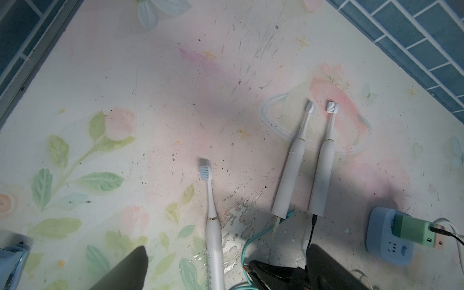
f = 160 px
Input: With the camera's rightward direction counted as positive, is the sideways correction the gripper needs to line up with the teal plug adapter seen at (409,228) positive or negative?
(A) negative
(B) positive
Output: (B)
Input: Viewed in portrait after a clockwise quarter-turn, does the teal plug adapter lie toward the top or bottom?
(A) bottom
(B) top
Output: (A)
